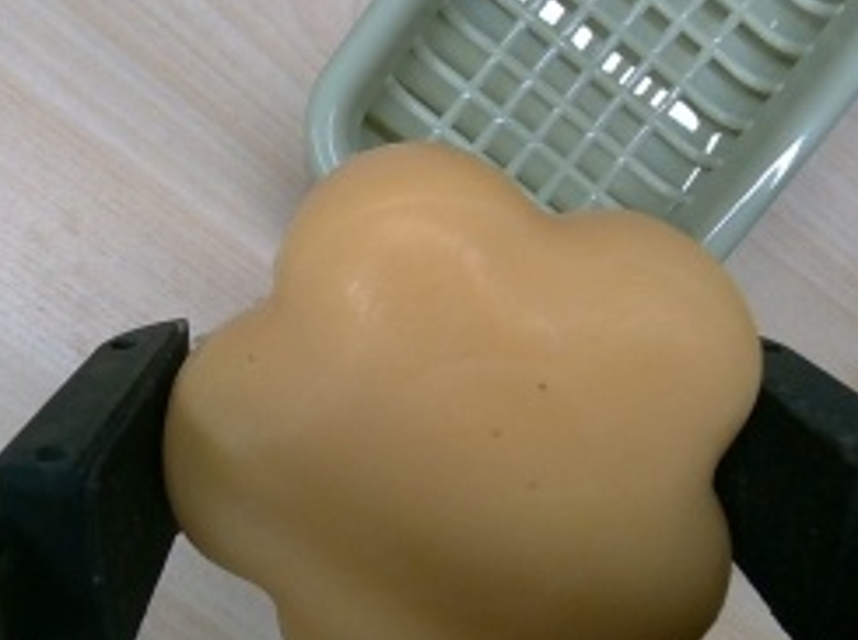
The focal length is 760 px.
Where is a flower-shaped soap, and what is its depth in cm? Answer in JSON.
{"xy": [453, 421], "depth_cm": 7.3}
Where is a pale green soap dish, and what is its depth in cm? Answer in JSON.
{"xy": [639, 47], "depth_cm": 17.0}
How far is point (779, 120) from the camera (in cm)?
15.4
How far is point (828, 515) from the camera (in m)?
0.070
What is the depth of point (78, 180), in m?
0.181
